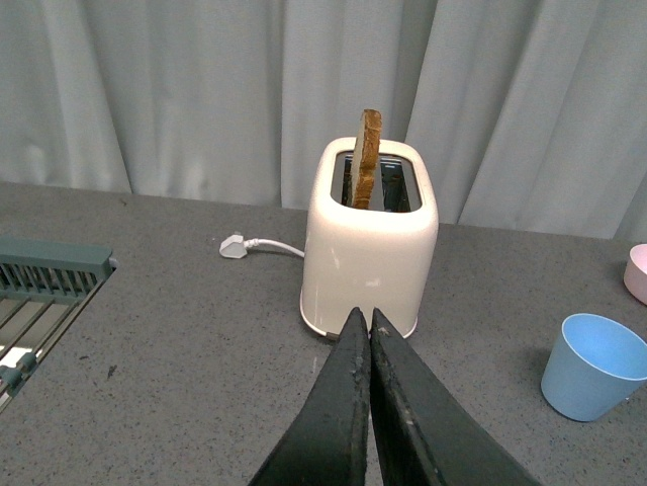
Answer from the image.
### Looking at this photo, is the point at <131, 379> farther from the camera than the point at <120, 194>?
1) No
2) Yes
1

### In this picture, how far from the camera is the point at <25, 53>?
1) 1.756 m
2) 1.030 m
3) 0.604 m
3

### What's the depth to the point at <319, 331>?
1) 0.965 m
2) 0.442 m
2

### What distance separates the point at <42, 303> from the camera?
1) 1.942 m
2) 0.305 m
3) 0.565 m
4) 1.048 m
3

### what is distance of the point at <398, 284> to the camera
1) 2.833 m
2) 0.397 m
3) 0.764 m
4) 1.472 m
2

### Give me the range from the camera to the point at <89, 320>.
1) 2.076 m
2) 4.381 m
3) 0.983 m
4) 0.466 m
4

